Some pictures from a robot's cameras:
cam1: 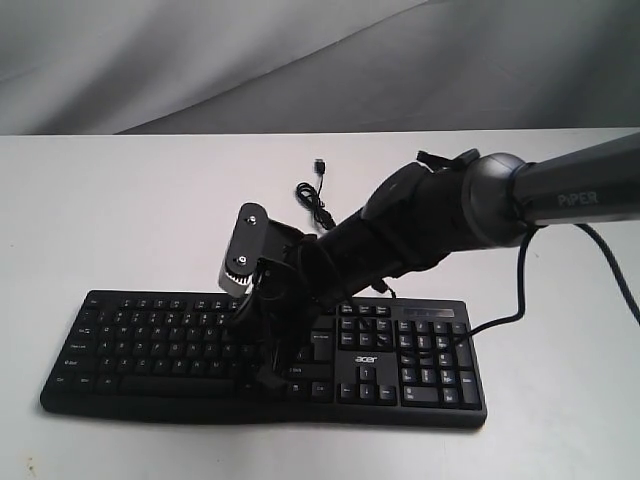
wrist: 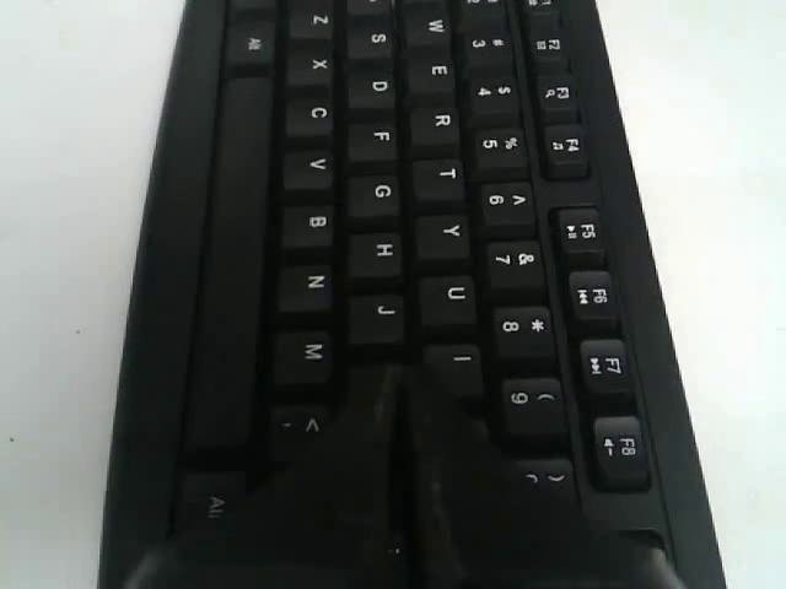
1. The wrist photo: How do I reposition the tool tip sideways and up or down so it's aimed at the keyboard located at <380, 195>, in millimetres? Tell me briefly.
Approximately 4 mm to the left and 33 mm up.
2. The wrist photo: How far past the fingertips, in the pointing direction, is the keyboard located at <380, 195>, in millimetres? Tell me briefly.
70 mm ahead.
